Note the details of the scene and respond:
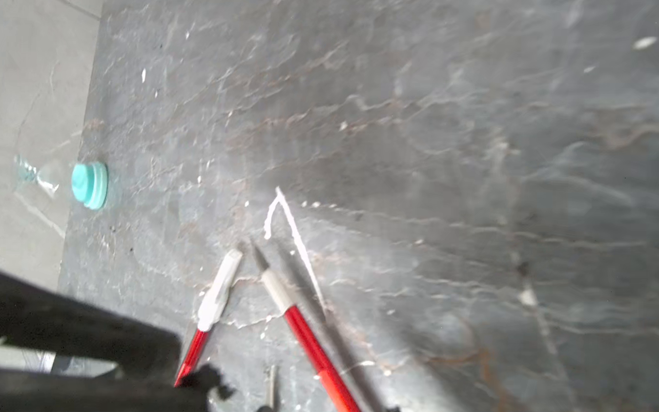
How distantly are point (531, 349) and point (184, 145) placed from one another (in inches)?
8.84

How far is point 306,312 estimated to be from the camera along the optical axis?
145 mm

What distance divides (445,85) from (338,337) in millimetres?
99

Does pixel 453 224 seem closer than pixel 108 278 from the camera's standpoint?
Yes

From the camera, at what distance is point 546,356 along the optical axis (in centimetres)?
9.0

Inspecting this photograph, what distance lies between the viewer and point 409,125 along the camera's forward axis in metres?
0.126

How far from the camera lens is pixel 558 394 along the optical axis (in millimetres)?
87

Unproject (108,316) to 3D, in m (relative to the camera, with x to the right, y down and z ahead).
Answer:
(-0.052, 0.024, 0.076)

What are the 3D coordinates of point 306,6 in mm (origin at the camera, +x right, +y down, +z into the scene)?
(-11, -90, 170)

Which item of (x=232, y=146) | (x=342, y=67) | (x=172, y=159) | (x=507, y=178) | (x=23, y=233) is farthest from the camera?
(x=23, y=233)

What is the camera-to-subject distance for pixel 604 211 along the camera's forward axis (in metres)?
0.087

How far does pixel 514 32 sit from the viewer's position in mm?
108

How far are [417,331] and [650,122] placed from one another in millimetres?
84

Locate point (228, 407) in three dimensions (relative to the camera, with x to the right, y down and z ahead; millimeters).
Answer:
(-55, 103, 171)

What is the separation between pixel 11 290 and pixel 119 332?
0.021m

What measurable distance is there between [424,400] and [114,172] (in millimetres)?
317

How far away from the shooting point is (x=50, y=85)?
1.365 ft

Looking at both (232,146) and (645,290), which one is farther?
(232,146)

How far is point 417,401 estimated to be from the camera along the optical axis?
0.110 meters

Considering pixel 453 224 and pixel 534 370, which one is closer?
pixel 534 370

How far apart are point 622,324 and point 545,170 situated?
43 millimetres

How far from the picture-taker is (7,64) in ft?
1.270

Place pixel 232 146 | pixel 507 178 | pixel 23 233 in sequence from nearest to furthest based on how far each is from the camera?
pixel 507 178 → pixel 232 146 → pixel 23 233
